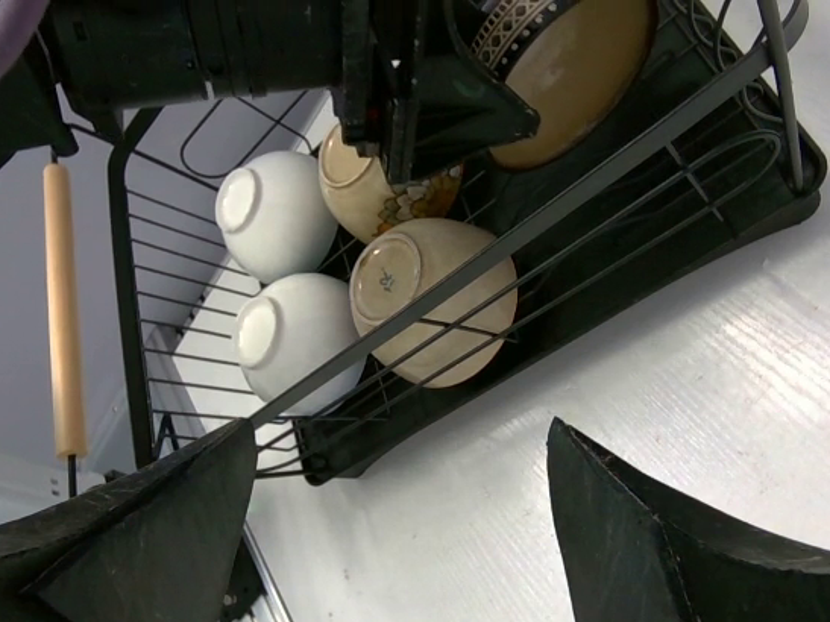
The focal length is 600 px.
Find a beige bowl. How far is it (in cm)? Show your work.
Pixel: (369, 205)
Opposite edges: (319, 174), (445, 214)
Size in pixels = sqrt((445 - 319)^2 + (214 - 174)^2) = 132 px
True size: about 9.7 cm
Distance = focal length * true size / size in pixels = 600 * 9.7 / 132 = 44.1 cm
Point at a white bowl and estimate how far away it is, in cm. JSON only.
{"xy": [278, 226], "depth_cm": 48.5}
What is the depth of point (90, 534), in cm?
7.8
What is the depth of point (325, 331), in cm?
43.7
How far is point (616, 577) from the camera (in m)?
0.094
